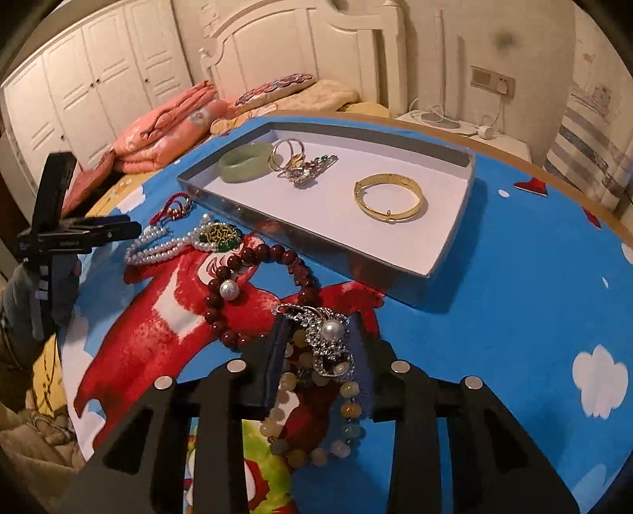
> Depth-wise, the surface at (315, 376) or the surface at (262, 190): which comes first?
I'd say the surface at (315, 376).
> Which is at less depth: the surface at (412, 332) or the surface at (391, 244)?
The surface at (412, 332) is nearer the lens.
> Which of the two, the surface at (398, 195) or the surface at (471, 83), is further from the camera?
The surface at (471, 83).
> how far between the surface at (391, 244) and the surface at (471, 83)
It's about 36.8 inches.
> In this picture, how far from the camera is the surface at (240, 362)?
Roughly 2.9 inches from the viewpoint.
